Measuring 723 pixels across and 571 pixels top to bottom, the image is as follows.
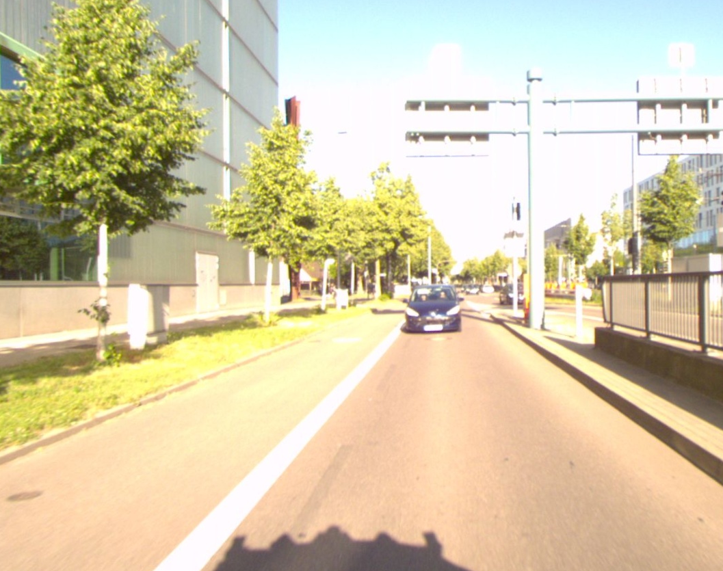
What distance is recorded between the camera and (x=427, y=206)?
49512mm

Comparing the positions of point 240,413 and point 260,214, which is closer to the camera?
point 240,413

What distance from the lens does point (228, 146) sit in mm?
32549

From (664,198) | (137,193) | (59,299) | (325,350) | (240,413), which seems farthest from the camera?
(664,198)

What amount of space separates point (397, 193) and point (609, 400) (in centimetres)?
4441

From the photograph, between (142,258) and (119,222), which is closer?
(119,222)

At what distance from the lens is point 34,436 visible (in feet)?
23.2

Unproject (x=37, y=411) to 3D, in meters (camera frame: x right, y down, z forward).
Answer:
(-4.08, 1.62, 8.62)

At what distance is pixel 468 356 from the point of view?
13480mm

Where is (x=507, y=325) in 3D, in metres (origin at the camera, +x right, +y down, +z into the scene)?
(4.89, 1.30, 19.82)

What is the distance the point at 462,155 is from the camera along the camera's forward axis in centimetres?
1851

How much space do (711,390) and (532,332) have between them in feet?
36.0

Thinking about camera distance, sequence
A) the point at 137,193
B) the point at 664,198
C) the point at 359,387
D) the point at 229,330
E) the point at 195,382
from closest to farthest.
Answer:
the point at 359,387
the point at 195,382
the point at 137,193
the point at 229,330
the point at 664,198

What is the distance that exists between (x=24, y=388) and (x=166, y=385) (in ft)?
6.50

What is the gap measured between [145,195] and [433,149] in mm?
9270

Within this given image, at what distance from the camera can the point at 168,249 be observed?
25.5 meters

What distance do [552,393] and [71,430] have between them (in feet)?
20.3

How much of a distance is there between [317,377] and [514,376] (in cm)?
356

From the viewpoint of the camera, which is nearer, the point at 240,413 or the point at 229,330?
the point at 240,413

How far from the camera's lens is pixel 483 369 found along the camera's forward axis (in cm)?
1131

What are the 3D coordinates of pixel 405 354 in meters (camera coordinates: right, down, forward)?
(1.12, 1.61, 14.43)

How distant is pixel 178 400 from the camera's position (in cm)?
970

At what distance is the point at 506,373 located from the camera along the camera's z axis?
35.4 ft
